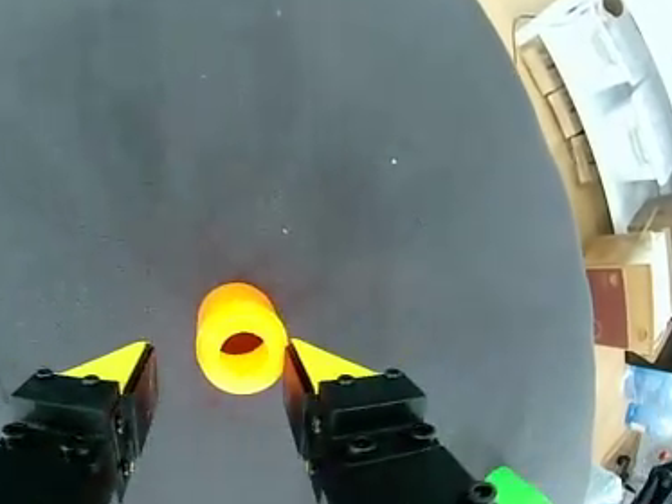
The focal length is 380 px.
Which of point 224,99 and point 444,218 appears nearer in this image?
point 224,99

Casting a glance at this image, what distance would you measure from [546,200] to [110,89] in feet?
0.817

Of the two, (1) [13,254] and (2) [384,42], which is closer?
(1) [13,254]

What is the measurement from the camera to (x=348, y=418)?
0.075 meters

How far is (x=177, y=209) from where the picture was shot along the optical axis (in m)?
0.147

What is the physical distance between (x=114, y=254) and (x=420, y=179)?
0.474 feet

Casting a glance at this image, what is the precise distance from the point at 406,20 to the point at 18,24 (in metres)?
0.211

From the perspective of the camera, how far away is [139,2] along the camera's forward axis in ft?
0.452

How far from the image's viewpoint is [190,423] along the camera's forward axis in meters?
0.149

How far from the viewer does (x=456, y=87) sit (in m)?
0.191

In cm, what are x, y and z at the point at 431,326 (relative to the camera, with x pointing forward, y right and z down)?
(18.5, 4.9, 3.7)

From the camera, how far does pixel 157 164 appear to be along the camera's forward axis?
5.65 inches

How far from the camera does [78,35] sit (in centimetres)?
12.9

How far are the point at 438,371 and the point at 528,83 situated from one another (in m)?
1.398

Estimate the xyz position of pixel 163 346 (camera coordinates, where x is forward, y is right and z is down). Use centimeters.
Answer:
(14.5, -7.0, 4.1)

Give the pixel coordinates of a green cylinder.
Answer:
(507, 497)

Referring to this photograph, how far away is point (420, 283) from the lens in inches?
7.17

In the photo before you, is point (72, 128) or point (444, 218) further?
point (444, 218)

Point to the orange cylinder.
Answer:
[240, 339]
